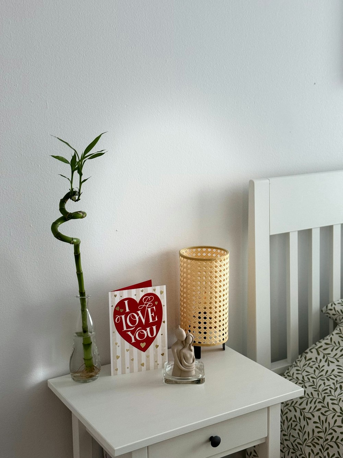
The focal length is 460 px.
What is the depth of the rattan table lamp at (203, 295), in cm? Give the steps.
Opposite edges: (199, 246), (199, 358)
Physical size ≈ 29.7 cm
Apparent size = 358 − 246 = 112 px
Depth = focal length × physical size / apparent size = 460 × 29.7 / 112 = 122.0 cm
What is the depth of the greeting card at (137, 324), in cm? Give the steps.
Opposite edges: (136, 285), (138, 372)
Physical size ≈ 21.9 cm
Apparent size = √((138 − 136)² + (372 − 285)²) = 87 px
Depth = focal length × physical size / apparent size = 460 × 21.9 / 87 = 115.8 cm
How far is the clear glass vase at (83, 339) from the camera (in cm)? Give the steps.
Opposite edges: (78, 297), (91, 381)
Physical size ≈ 20.5 cm
Apparent size = √((91 − 78)² + (381 − 297)²) = 85 px
Depth = focal length × physical size / apparent size = 460 × 20.5 / 85 = 110.9 cm
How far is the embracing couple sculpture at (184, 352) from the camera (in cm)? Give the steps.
Opposite edges: (182, 328), (183, 377)
Physical size ≈ 11.7 cm
Apparent size = √((183 − 182)² + (377 − 328)²) = 49 px
Depth = focal length × physical size / apparent size = 460 × 11.7 / 49 = 109.8 cm
